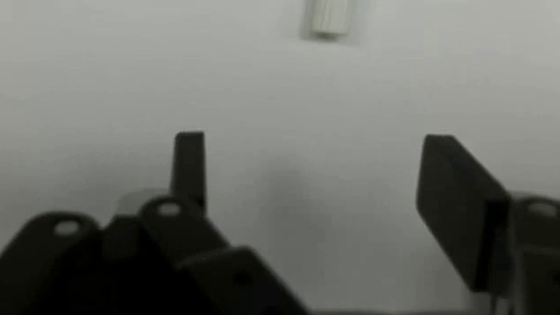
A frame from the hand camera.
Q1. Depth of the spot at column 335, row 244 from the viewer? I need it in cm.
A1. 24.4 cm

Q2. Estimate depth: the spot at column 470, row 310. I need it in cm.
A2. 25.9 cm

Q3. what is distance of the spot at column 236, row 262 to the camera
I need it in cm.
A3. 10.2 cm

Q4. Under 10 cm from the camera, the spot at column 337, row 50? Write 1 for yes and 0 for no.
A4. 0

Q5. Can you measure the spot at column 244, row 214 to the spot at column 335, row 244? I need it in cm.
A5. 3.5 cm

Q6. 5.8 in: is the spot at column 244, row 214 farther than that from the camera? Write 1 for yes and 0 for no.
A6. 1

